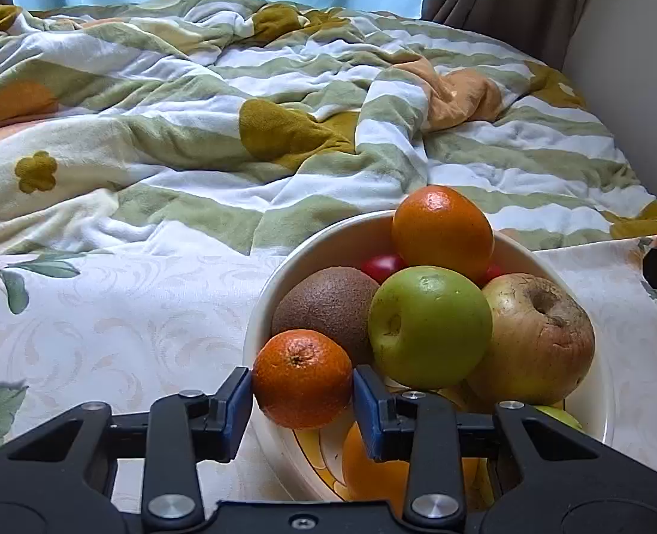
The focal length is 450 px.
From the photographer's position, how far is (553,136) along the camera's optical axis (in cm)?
75.0

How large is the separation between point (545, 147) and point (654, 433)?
62.8 centimetres

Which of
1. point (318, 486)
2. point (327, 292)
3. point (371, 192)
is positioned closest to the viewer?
point (318, 486)

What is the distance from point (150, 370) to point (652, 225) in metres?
0.664

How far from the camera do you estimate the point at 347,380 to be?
14.1cm

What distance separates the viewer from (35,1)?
100.7 centimetres

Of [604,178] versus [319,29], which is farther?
[319,29]

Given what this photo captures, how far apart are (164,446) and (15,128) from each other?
693mm

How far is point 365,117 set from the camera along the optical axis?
2.039 ft

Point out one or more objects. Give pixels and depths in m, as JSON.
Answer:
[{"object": "cream bowl", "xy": [298, 253], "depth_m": 0.232}, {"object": "tablecloth", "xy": [112, 325], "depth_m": 0.229}, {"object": "wrinkled yellow apple", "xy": [538, 337], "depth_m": 0.180}, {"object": "small mandarin", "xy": [302, 377], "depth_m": 0.135}, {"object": "kiwi", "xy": [325, 304], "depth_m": 0.205}, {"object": "green apple", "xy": [430, 325], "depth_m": 0.168}]

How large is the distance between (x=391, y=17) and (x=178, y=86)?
0.658 metres

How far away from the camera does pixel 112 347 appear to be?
0.726 feet

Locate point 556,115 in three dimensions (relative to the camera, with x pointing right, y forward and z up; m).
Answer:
(0.476, 0.807, 0.314)

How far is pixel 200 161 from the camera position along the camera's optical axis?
23.13 inches

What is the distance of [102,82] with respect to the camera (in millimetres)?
649

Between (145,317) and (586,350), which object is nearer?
(586,350)

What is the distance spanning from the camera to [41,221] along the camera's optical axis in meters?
0.500

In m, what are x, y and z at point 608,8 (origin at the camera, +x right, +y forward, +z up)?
(0.757, 0.869, 0.690)
